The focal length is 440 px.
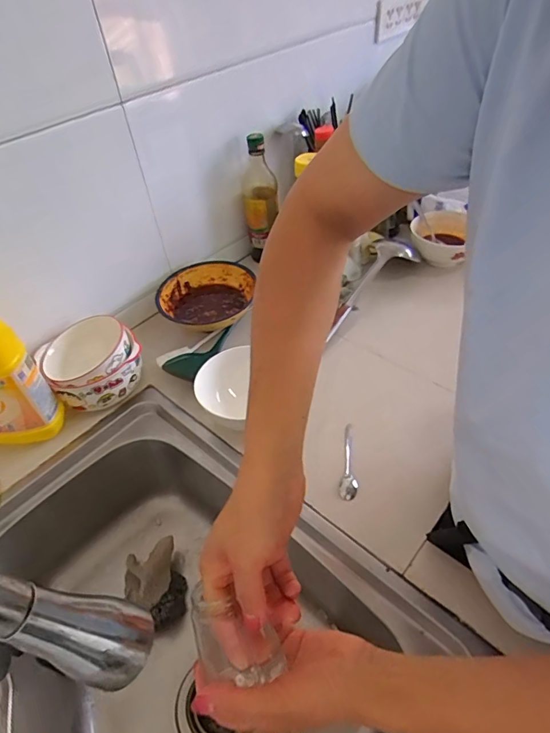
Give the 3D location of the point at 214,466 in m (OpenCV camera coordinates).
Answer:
(-0.084, 0.140, 0.618)

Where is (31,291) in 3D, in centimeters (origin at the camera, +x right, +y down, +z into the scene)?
(-44.1, -13.6, 80.3)

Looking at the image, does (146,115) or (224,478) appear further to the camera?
(146,115)

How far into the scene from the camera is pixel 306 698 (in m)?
0.31

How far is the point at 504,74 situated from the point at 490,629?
0.47 metres

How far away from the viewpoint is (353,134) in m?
0.29

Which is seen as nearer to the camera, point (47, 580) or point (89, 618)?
point (89, 618)

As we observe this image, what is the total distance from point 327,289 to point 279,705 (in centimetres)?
30.2

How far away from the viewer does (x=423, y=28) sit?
0.789 feet

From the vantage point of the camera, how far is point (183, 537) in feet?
2.42

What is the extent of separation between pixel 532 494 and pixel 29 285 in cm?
82.8

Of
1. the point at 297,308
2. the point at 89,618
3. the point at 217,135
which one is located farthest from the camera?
the point at 217,135

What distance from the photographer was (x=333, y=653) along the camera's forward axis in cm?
33.9

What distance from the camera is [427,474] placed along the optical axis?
57.1cm

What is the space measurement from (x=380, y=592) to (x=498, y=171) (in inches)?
17.30

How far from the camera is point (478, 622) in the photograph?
0.45 meters

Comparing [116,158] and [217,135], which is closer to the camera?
[116,158]

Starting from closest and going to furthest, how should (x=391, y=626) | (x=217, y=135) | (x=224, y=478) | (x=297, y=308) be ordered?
(x=297, y=308)
(x=391, y=626)
(x=224, y=478)
(x=217, y=135)

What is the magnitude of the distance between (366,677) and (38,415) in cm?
51.3

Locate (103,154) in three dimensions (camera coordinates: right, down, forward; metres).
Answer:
(-0.274, -0.339, 0.709)

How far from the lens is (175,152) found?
799mm

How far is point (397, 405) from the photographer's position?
26.13 inches

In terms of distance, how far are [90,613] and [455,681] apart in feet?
0.79
